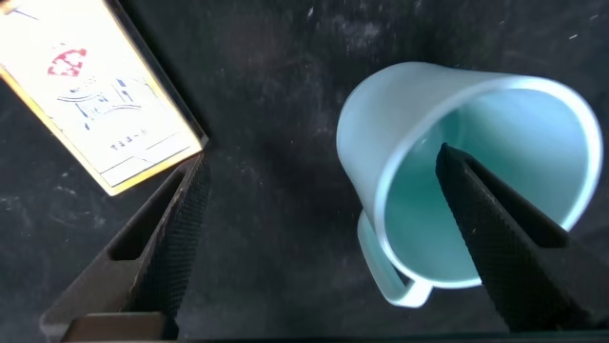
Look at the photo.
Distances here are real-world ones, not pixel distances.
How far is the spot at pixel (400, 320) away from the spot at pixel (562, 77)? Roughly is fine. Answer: 21 cm.
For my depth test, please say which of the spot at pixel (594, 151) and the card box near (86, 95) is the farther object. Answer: The card box near (86, 95).
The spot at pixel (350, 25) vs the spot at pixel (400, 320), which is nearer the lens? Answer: The spot at pixel (350, 25).
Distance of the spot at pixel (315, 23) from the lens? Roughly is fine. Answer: 16 cm.
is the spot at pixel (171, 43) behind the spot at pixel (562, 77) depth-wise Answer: No.
